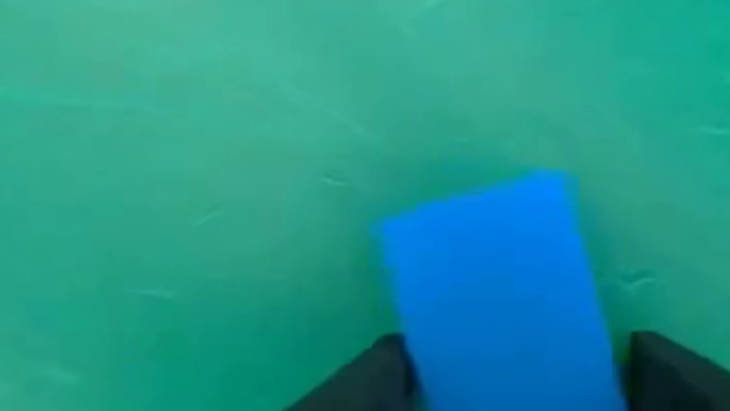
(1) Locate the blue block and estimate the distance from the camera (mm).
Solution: (499, 324), 95 millimetres
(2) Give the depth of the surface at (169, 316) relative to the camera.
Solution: Approximately 121 millimetres.
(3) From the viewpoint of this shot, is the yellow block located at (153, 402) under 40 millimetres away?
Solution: The camera can't see the yellow block from here.
